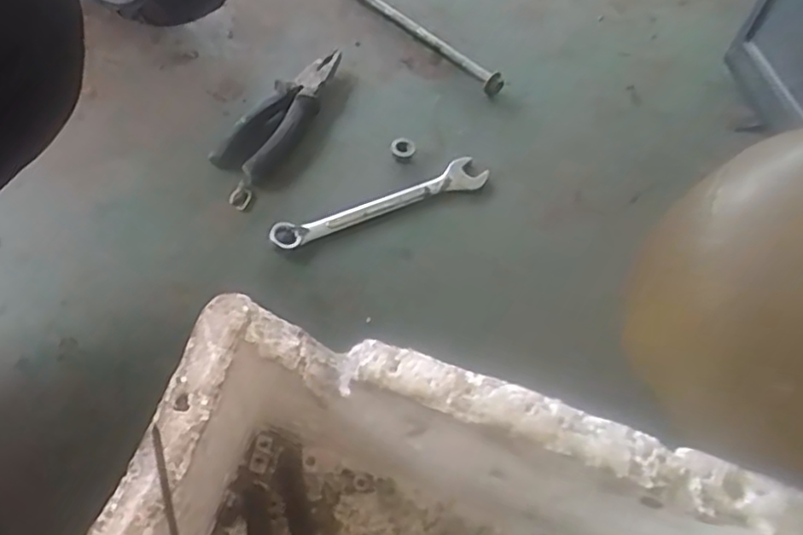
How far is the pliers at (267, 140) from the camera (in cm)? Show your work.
Edge pixels: (342, 53), (228, 198)
Real size across the view ≈ 17.0 cm
Size in pixels = √((342 - 228)² + (198 - 53)²) = 184 px
Focal length ≈ 680 px
Depth = focal length · real size / size in pixels = 680 · 17.0 / 184 = 62.8 cm
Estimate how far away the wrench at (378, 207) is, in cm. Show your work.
Edge pixels: (269, 239), (486, 170)
Real size across the view ≈ 19.4 cm
Size in pixels = √((486 - 269)² + (239 - 170)²) = 228 px
Depth = focal length · real size / size in pixels = 680 · 19.4 / 228 = 57.9 cm
